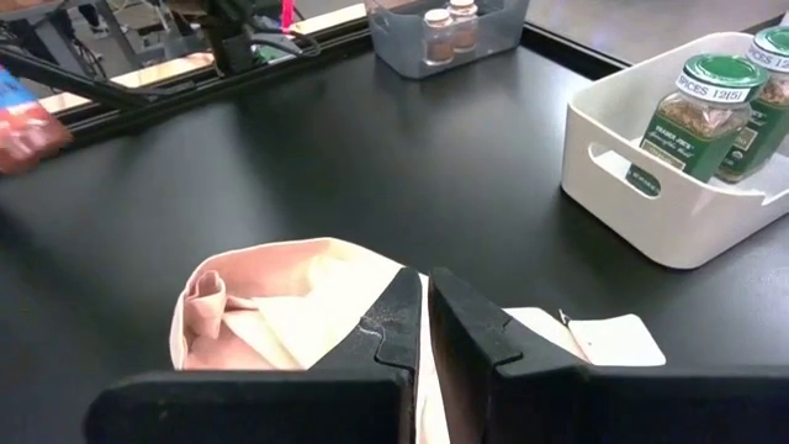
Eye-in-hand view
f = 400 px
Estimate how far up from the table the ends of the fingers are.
15.5 centimetres.
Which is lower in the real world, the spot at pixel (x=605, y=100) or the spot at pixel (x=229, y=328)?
The spot at pixel (x=229, y=328).
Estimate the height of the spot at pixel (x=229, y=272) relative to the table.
4.6 centimetres.
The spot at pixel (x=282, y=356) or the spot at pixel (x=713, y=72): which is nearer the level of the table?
The spot at pixel (x=282, y=356).
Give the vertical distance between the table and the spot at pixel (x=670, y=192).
6.5 centimetres.
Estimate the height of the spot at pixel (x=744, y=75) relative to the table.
11.0 centimetres.
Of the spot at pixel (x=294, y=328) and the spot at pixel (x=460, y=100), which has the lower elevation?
The spot at pixel (x=460, y=100).
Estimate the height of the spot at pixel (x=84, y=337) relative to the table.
0.0 centimetres.
